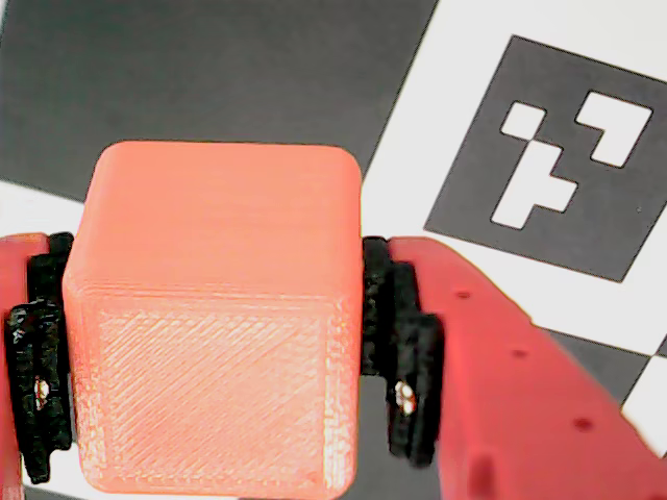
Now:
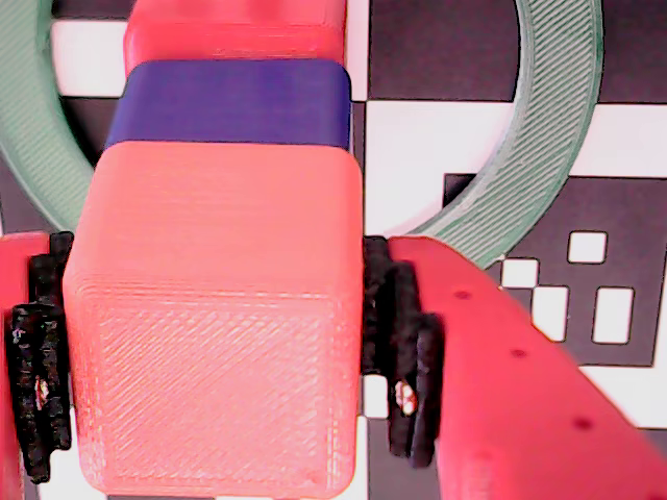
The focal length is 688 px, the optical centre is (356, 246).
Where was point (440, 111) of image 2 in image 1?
out of view
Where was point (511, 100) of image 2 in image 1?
out of view
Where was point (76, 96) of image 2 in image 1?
out of view
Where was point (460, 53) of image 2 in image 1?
out of view
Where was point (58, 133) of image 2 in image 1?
out of view
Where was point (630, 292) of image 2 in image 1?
out of view
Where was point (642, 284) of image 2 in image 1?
out of view
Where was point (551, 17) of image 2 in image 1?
out of view
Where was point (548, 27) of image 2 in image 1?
out of view
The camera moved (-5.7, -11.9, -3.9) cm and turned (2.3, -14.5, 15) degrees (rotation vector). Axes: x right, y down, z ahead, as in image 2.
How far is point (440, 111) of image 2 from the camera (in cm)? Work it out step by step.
Same point in image 1: out of view, so can't triangulate
Depth by eye ≈ 10.0 cm
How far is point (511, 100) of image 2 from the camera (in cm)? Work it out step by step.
Same point in image 1: out of view, so can't triangulate
Depth by eye ≈ 9.8 cm
